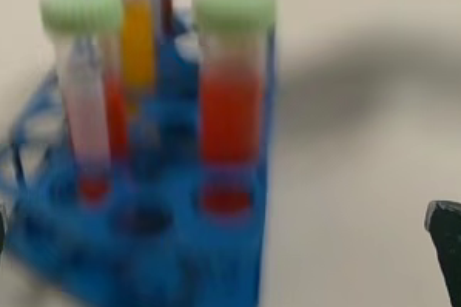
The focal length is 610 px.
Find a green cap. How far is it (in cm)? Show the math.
Position in the image: (73, 10)
Endpoints: (40, 10), (122, 10)
Size in pixels = 122 - 40 = 82 px
True size ≈ 3.3 cm
Distance = focal length × true size / size in pixels = 610 × 3.3 / 82 = 24.5 cm
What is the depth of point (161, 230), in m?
0.257
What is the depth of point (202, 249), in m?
0.230
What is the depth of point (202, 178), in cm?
26.5
